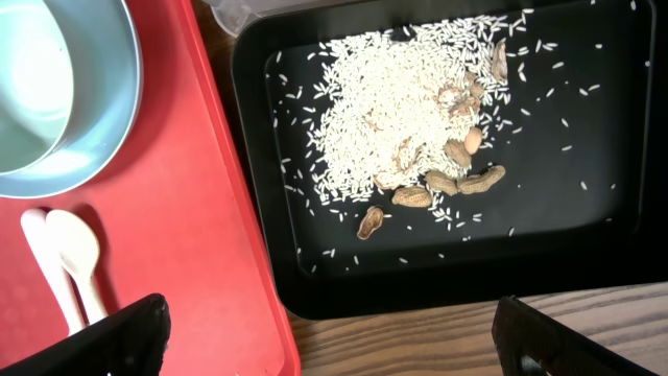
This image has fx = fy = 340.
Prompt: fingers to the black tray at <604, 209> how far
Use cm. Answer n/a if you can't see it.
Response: Roughly 24.0 centimeters.

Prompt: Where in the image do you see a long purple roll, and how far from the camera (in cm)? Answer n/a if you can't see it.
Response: n/a

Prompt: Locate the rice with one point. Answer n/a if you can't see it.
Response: <386, 115>

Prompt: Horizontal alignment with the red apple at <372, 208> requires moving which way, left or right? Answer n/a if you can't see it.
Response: n/a

